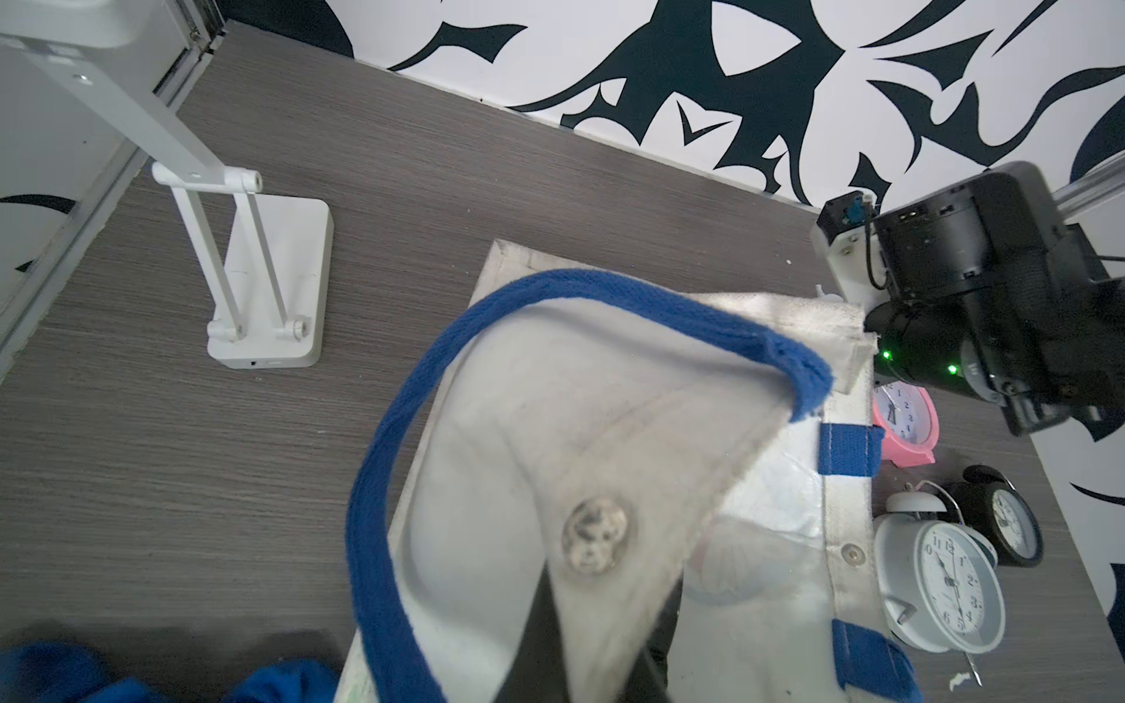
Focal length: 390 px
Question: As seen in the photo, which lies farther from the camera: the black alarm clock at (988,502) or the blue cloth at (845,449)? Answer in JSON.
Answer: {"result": "black alarm clock"}

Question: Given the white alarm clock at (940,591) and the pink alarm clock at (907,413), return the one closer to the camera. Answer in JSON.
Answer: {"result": "white alarm clock"}

